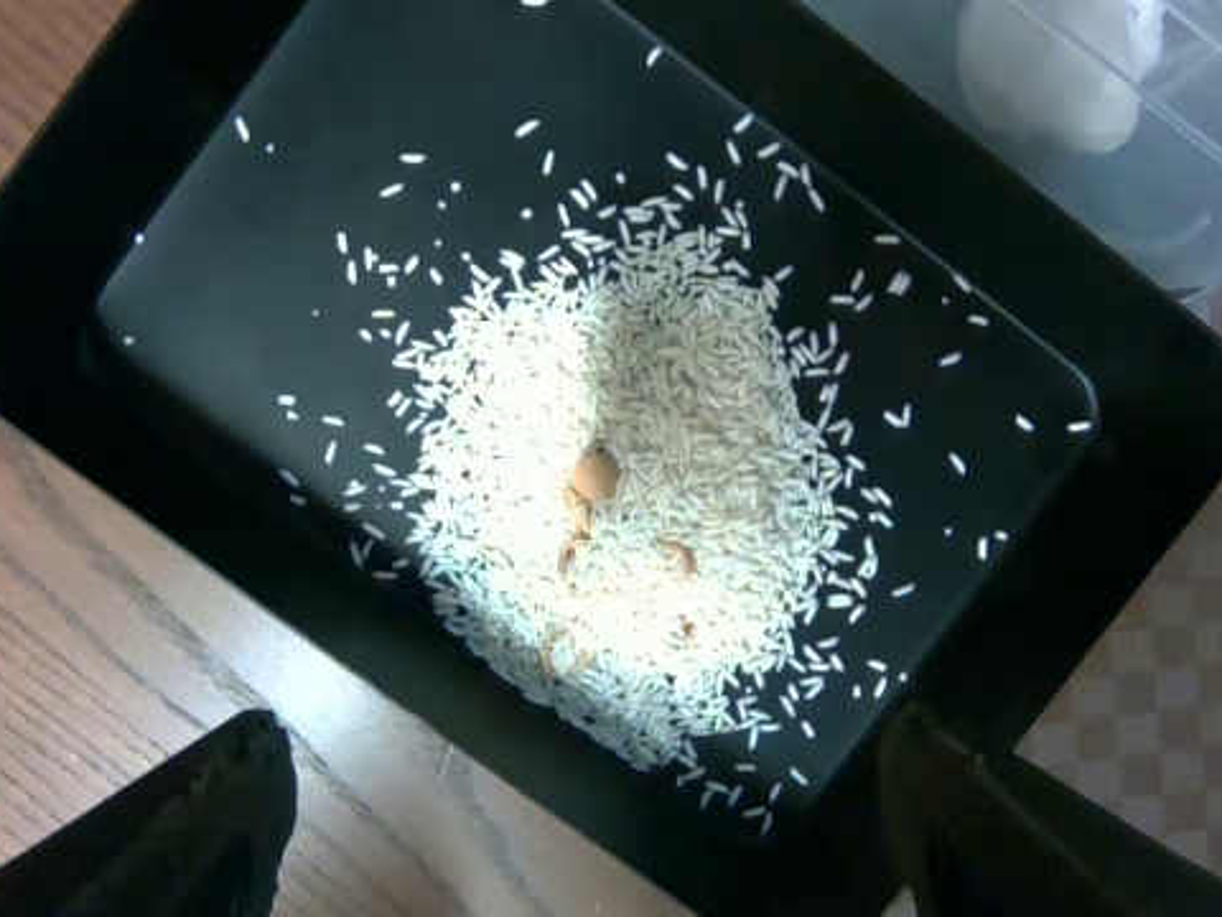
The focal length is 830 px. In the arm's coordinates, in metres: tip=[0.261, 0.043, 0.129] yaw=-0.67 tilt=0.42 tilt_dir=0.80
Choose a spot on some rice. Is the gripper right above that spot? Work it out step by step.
Rice: pixel (627, 513)
Where the gripper would land: (554, 563)
Gap right in the image: about 0.019 m
Gap up in the image: about 0.014 m
Image right, in the arm's axes = (cos(yaw), sin(yaw)) = (cos(-0.67), sin(-0.67)) = (0.784, -0.621)
Image up, in the arm's axes = (-sin(yaw), cos(yaw)) = (0.621, 0.784)
Move = gap right * image right + gap up * image up = 0.019 * (0.784, -0.621) + 0.014 * (0.621, 0.784) = (0.024, -0.001) m
Target = tip + move = (0.261, 0.043) + (0.024, -0.001) = (0.285, 0.042) m
Length of the move = sqrt(0.024^2 + (-0.001)^2) = 0.024 m
Lined up (within 0.02 m)? 0.024 >= 0.02, so no
